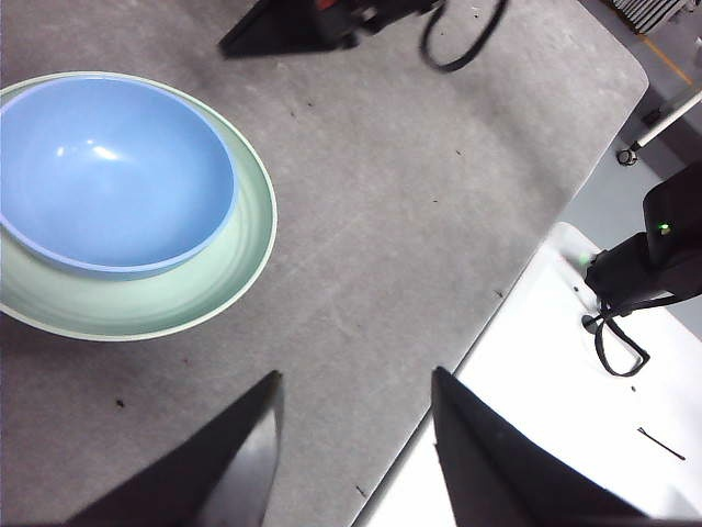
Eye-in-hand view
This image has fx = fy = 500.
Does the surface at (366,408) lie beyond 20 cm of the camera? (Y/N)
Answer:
Y
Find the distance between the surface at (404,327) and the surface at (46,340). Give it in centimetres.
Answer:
approx. 24.4 cm
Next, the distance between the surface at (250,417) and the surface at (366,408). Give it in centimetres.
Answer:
approx. 27.2 cm
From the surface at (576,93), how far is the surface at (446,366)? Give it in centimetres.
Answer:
approx. 49.7 cm
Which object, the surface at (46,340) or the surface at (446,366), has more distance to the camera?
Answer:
the surface at (446,366)
